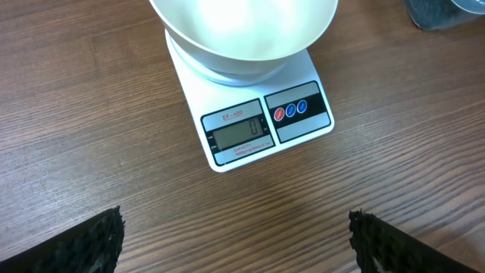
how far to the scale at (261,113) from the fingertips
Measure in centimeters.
18.3

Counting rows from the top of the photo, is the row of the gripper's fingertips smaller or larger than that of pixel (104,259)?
smaller

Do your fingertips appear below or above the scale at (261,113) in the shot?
below

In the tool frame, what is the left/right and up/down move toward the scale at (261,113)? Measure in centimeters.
right: 2.0 / down: 2.2

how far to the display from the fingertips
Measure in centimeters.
16.9

